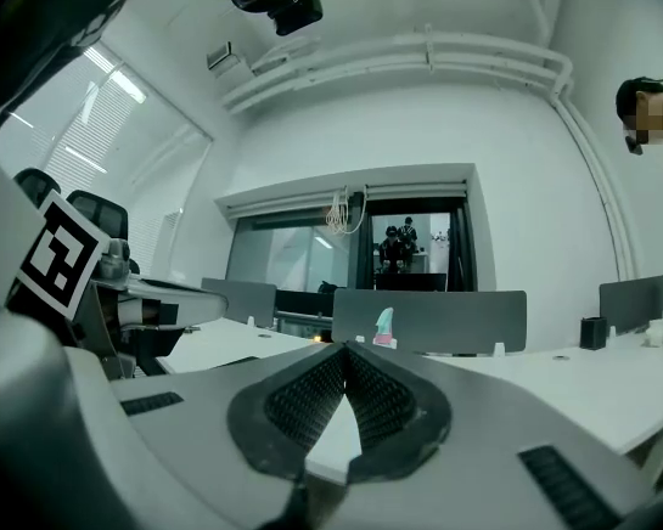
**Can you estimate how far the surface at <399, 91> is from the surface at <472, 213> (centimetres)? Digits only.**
124

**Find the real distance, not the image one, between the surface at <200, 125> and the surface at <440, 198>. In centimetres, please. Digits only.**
224

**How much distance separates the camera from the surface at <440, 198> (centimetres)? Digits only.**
111

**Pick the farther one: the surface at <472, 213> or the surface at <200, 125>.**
surface at <200, 125>

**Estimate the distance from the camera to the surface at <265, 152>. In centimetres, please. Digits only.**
150

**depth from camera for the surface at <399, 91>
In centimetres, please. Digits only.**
114

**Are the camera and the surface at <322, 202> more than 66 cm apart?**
yep

